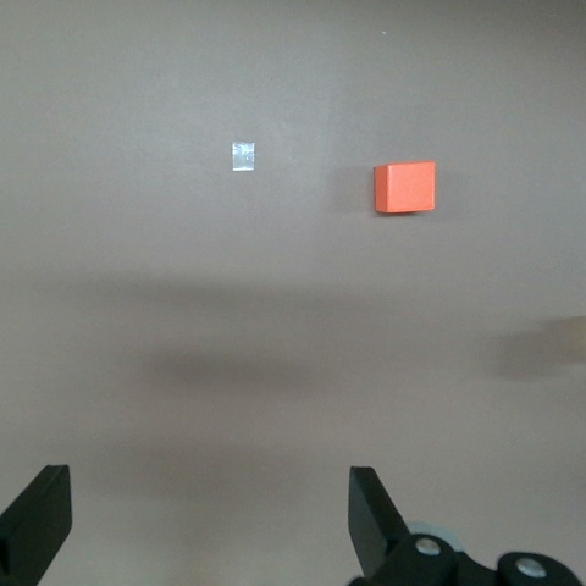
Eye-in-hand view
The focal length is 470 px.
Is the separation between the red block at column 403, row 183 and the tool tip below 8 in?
No
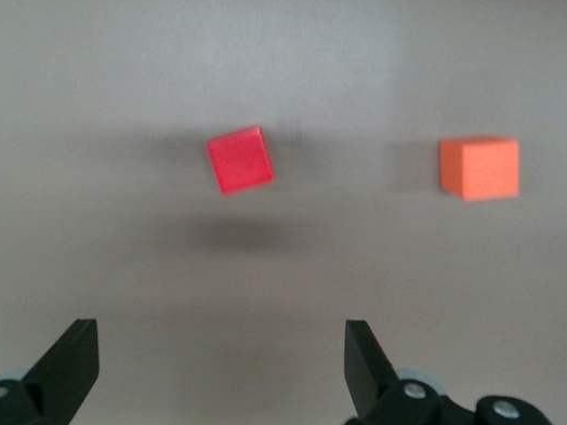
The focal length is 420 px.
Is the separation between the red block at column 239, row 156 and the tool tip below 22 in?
Yes
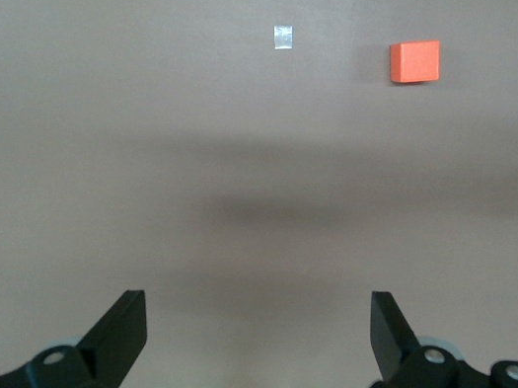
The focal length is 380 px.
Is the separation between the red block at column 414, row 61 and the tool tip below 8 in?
No
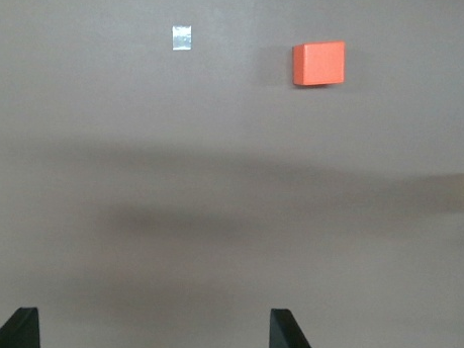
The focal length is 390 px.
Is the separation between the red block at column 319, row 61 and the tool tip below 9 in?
No
